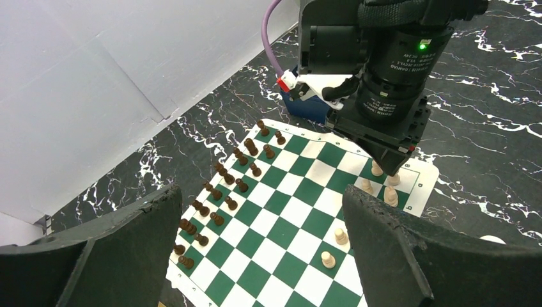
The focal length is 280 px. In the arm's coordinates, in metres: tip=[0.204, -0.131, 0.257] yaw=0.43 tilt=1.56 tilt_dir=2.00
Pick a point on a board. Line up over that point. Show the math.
Board: pixel (258, 268)
Spot straight below the gripper: (334, 293)
Error right in the image ≈ -0.099 m
Error up in the image ≈ 0.041 m
Image right, in the arm's axes = (cos(yaw), sin(yaw)) = (cos(0.43), sin(0.43)) = (0.909, 0.417)
Image up, in the arm's axes = (-sin(yaw), cos(yaw)) = (-0.417, 0.909)
Move = error right × image right + error up × image up = -0.099 × (0.909, 0.417) + 0.041 × (-0.417, 0.909) = (-0.107, -0.004) m
Target = tip + move = (0.204, -0.131) + (-0.107, -0.004) = (0.097, -0.135) m
Distance to move = √((-0.107)² + (-0.004)²) = 0.107 m
Lined up before the move (within 0.02 m)? 0.107 ≥ 0.02, so no
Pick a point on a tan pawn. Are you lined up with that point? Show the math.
Tan pawn: pixel (328, 259)
Spot straight below the gripper: (334, 293)
Error right in the image ≈ 0.001 m
Error up in the image ≈ 0.035 m
Image right, in the arm's axes = (cos(yaw), sin(yaw)) = (cos(0.43), sin(0.43)) = (0.909, 0.417)
Image up, in the arm's axes = (-sin(yaw), cos(yaw)) = (-0.417, 0.909)
Move = error right × image right + error up × image up = 0.001 × (0.909, 0.417) + 0.035 × (-0.417, 0.909) = (-0.014, 0.032) m
Target = tip + move = (0.204, -0.131) + (-0.014, 0.032) = (0.190, -0.099) m
Distance to move = √((-0.014)² + 0.032²) = 0.035 m
Lined up (within 0.02 m)? 0.035 ≥ 0.02, so no
